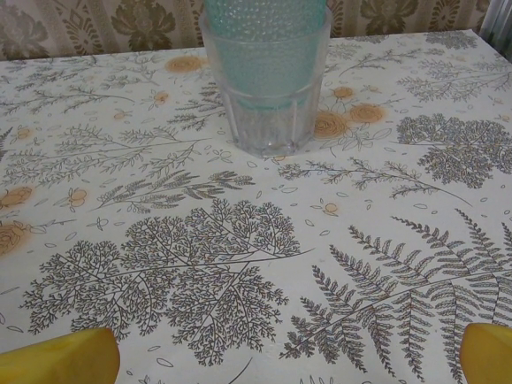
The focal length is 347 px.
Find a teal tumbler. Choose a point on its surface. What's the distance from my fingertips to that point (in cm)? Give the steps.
Where the fingertips would meet: pixel (290, 343), depth: about 9.3 cm
Teal tumbler: pixel (265, 15), depth: about 18.2 cm
Ahead = object depth - fingertip depth = 18.2 - 9.3 = 8.9 cm
Right of the fingertips: about -1.2 cm
Down from the fingertips: about -14.0 cm
Straight-line distance = sqrt(ahead^2 + right^2 + down^2) = sqrt(8.9^2 + (-1.2)^2 + (-14.0)^2) = 16.6 cm
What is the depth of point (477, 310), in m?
0.18
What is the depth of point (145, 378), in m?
0.16
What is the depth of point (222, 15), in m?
0.19
